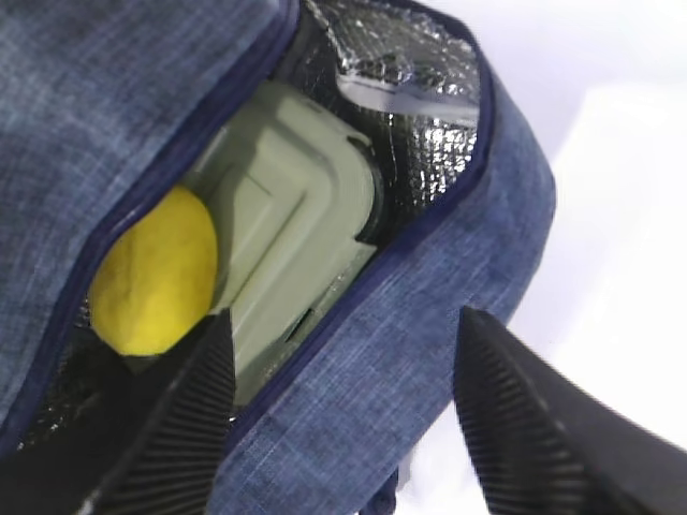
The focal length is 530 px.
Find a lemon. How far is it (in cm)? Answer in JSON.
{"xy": [156, 273], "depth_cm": 19.4}
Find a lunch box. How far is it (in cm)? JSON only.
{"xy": [289, 225], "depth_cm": 21.0}
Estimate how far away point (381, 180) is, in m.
0.208
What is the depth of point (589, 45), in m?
0.231
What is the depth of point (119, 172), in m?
0.163
